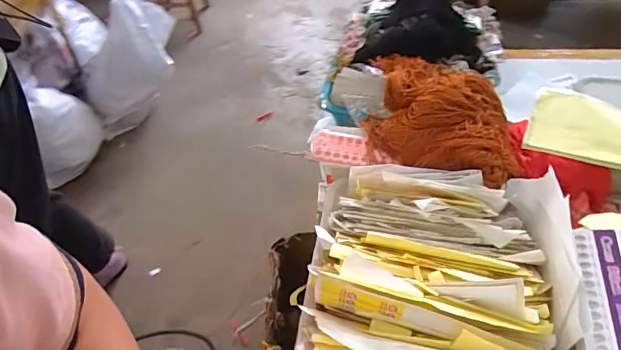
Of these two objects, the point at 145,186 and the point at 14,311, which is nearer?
the point at 14,311

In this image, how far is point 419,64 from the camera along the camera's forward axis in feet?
2.60

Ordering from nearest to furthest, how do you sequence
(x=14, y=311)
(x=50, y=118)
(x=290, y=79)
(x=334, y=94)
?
(x=14, y=311), (x=334, y=94), (x=50, y=118), (x=290, y=79)

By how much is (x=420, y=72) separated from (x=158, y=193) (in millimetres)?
1420

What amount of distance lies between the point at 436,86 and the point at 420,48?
0.442 ft

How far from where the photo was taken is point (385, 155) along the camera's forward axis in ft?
2.36

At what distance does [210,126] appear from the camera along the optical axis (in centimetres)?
191.5

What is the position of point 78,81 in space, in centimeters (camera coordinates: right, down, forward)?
(-99.7, -40.2, 189.4)

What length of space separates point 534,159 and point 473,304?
0.37m

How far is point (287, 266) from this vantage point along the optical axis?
1.08 m

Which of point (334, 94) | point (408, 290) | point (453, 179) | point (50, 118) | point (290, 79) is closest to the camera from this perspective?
point (408, 290)

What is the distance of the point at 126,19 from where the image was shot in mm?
1732

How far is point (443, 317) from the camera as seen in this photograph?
1.641ft

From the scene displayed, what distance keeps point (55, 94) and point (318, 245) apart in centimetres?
161.5

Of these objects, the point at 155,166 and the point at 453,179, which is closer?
the point at 453,179

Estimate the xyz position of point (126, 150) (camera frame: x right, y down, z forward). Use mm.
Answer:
(-794, -104, 1899)

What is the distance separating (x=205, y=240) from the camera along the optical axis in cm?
178.9

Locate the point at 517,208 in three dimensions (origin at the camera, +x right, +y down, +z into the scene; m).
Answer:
(0.324, 0.052, 0.689)

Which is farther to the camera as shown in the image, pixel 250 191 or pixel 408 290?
pixel 250 191

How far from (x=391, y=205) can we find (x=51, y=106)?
1641 mm

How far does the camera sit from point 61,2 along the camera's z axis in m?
2.04

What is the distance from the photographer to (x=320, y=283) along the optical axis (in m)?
0.54

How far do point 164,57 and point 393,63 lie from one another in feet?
4.17
